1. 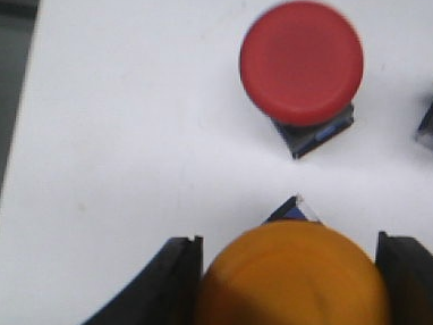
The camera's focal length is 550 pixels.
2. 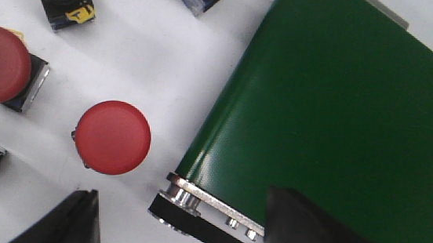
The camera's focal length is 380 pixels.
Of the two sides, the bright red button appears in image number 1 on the right.
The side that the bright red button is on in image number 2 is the left.
